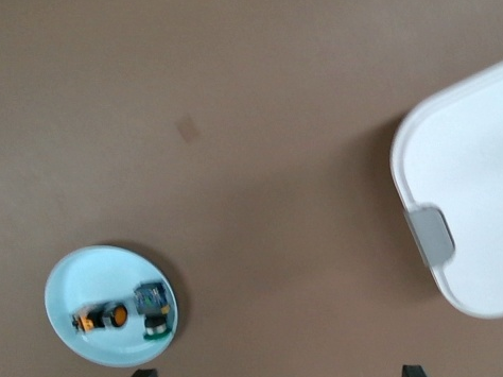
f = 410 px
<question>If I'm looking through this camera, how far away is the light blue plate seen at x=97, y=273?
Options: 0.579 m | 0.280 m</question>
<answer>0.579 m</answer>
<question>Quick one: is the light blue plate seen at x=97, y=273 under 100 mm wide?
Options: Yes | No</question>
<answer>No</answer>
